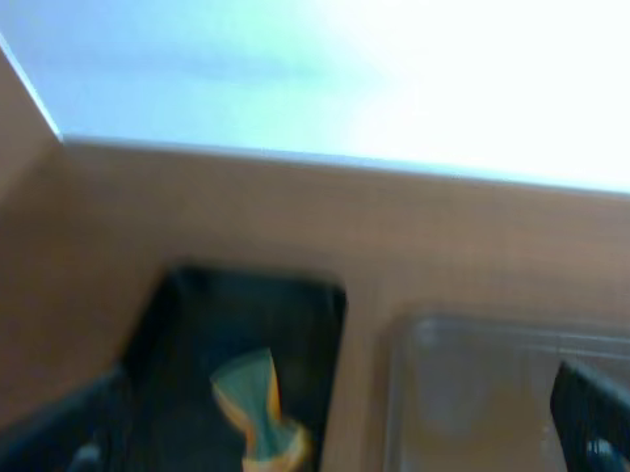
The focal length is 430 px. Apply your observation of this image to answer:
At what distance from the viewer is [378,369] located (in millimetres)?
391

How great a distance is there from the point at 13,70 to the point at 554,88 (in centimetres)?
67.2

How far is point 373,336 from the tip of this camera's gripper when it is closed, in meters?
0.328

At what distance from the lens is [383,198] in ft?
1.752

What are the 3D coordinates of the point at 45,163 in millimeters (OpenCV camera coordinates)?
(-378, -102, 624)

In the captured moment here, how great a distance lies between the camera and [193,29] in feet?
1.623

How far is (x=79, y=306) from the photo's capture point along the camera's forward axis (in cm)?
46.2

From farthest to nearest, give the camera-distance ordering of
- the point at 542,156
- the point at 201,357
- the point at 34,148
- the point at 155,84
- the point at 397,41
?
the point at 34,148
the point at 155,84
the point at 542,156
the point at 397,41
the point at 201,357

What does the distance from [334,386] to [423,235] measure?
20.5 centimetres

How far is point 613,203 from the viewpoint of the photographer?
0.502 m

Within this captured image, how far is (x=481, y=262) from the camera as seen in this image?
0.460 metres

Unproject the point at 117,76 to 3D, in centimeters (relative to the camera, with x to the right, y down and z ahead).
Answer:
(-25.5, -20.7, 56.9)

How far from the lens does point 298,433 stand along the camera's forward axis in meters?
0.339

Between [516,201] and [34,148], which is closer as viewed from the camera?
[516,201]

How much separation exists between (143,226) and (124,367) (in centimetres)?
20.7

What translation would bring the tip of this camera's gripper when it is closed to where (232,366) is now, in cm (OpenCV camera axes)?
(-8.1, 8.7, 30.5)

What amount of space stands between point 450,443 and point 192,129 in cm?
50.4

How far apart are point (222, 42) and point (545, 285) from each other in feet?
1.479

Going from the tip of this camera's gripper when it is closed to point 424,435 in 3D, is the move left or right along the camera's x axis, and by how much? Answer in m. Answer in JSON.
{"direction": "right", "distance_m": 0.086}

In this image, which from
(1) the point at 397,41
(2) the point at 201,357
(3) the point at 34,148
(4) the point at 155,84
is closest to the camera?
(2) the point at 201,357

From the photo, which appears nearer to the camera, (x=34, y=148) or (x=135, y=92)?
(x=135, y=92)

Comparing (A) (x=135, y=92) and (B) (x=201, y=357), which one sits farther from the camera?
(A) (x=135, y=92)

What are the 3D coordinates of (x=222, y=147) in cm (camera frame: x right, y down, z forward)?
(-13.1, -12.7, 62.1)

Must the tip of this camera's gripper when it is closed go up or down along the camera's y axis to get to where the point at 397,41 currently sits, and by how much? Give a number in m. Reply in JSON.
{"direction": "up", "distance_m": 0.243}

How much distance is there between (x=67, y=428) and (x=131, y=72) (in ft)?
1.875

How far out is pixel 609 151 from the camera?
1.605 ft

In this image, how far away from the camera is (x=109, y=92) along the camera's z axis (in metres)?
0.591
